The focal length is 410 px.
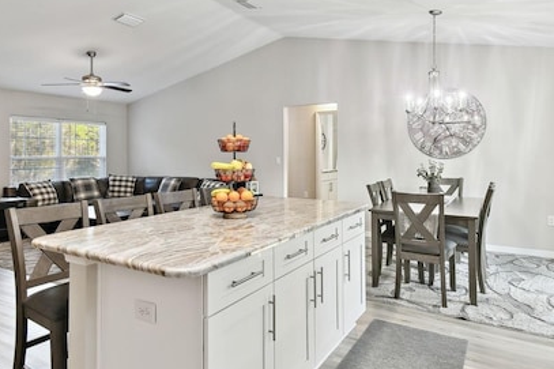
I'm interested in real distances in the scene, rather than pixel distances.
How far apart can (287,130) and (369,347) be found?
493cm

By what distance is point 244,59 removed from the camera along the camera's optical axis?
24.0 ft

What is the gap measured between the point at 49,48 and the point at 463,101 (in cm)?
554

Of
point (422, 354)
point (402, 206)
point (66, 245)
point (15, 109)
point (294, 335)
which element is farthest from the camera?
point (15, 109)

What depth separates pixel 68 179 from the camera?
7828 mm

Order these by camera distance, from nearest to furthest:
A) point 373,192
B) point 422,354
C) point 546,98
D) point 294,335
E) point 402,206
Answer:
point 294,335, point 422,354, point 402,206, point 373,192, point 546,98

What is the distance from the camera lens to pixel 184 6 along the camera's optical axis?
4.90 m

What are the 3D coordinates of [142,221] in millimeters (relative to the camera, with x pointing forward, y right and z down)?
(2384, -785, 209)

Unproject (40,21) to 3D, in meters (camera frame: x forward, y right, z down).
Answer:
(4.52, -2.69, -1.86)

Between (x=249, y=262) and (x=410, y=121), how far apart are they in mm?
4713

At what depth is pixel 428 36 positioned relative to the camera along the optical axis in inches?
204

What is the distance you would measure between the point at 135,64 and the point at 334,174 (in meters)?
4.23

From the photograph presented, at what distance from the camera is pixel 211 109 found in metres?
7.73

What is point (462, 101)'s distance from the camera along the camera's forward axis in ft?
17.8

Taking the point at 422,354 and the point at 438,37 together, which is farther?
the point at 438,37

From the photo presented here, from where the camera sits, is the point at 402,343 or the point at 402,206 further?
the point at 402,206

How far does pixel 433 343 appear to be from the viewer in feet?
9.49

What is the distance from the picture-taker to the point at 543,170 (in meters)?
5.10

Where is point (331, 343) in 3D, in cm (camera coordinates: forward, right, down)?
(255, 33, 96)

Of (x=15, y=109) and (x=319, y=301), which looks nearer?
(x=319, y=301)

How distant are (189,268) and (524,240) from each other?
5189 mm

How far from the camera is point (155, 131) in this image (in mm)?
8413

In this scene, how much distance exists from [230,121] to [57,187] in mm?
3224
